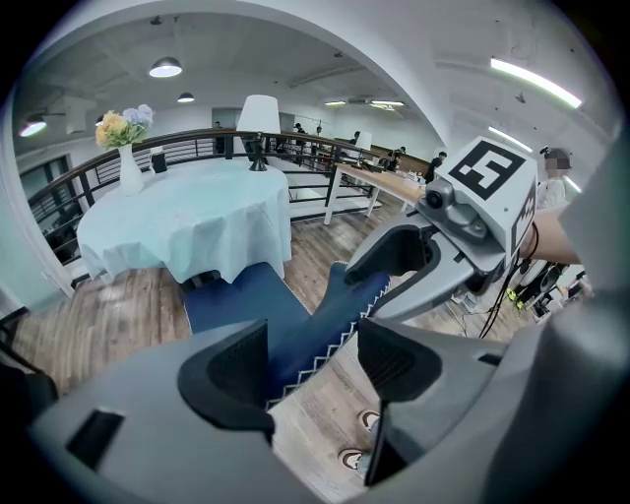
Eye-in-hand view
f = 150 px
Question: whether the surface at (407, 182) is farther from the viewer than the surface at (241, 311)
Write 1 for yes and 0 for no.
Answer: 1

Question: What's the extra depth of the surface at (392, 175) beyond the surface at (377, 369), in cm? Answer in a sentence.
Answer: The additional distance from the camera to the surface at (392, 175), beyond the surface at (377, 369), is 156.2 centimetres.

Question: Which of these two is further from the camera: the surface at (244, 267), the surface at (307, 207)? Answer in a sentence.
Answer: For the surface at (244, 267) versus the surface at (307, 207), the deeper object is the surface at (307, 207).

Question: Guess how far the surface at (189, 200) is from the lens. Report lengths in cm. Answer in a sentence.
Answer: The image puts the surface at (189, 200) at a depth of 35.1 centimetres.

